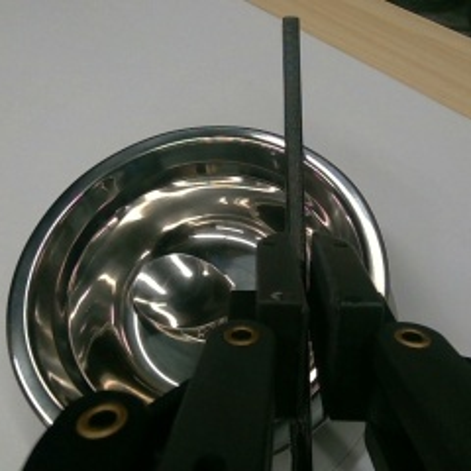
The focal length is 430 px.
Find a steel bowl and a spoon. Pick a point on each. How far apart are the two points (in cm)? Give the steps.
Steel bowl: pixel (181, 195), depth ~ 20.0 cm
Spoon: pixel (181, 289), depth ~ 19.4 cm
Offset across the image ~ 4.3 cm
Depth offset = 20.0 - 19.4 = 0.6 cm
Distance = sqrt(offset across the image**2 + depth offset**2) = sqrt(4.3**2 + 0.6**2) = 4.3 cm
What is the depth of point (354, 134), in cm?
25.2
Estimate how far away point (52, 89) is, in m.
0.295
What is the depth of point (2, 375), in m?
0.194
